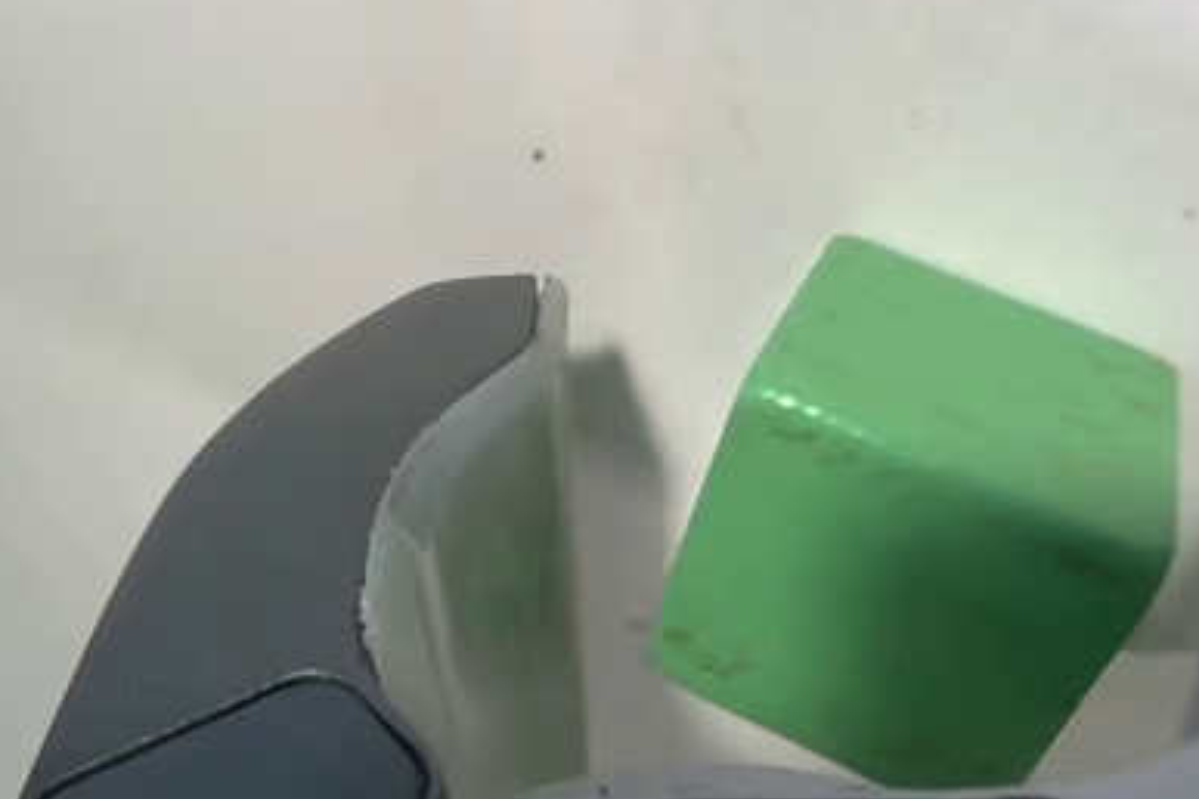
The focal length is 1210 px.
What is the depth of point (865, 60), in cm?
13.1
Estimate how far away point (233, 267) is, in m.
0.18
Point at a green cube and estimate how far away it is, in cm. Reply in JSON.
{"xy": [924, 515], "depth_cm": 11.0}
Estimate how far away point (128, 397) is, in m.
0.21
